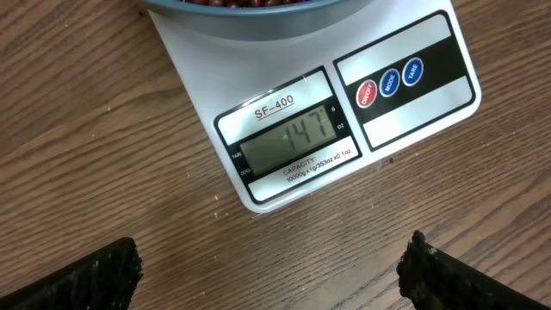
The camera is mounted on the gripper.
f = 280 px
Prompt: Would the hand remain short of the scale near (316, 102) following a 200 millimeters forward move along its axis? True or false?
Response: false

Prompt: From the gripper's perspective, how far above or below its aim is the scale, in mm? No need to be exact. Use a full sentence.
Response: Looking through the wrist camera, the vertical separation between the gripper's forward line and the scale is 30 millimeters up.

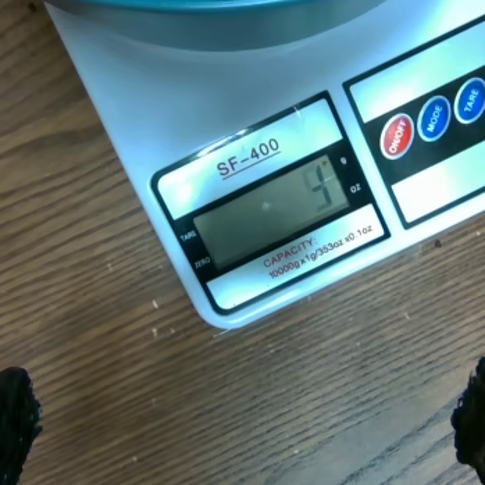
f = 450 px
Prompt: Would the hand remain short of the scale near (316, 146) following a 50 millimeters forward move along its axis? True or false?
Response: true

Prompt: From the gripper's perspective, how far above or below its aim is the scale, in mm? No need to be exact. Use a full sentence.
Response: Looking through the wrist camera, the vertical separation between the gripper's forward line and the scale is 31 millimeters up.

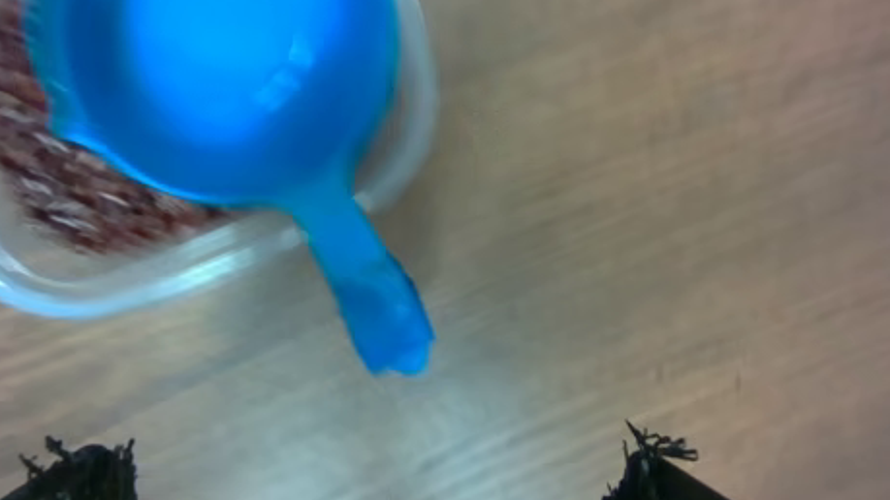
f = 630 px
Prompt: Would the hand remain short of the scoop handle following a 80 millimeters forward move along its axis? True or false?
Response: true

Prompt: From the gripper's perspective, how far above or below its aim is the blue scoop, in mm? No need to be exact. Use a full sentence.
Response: Looking through the wrist camera, the vertical separation between the gripper's forward line and the blue scoop is 57 millimeters up.

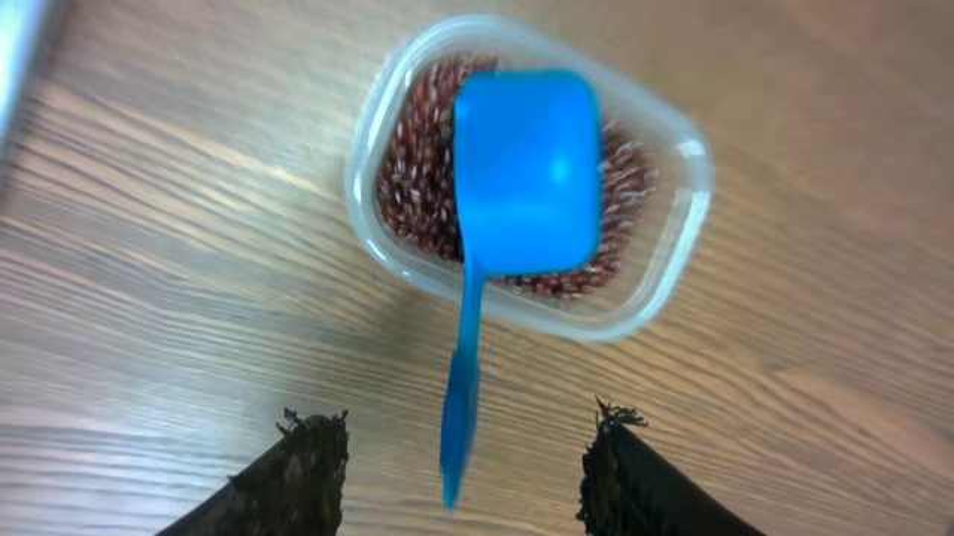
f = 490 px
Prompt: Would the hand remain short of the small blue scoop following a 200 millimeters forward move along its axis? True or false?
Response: false

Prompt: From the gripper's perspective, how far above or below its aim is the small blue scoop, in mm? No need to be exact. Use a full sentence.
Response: Looking through the wrist camera, the vertical separation between the gripper's forward line and the small blue scoop is 23 millimeters up.

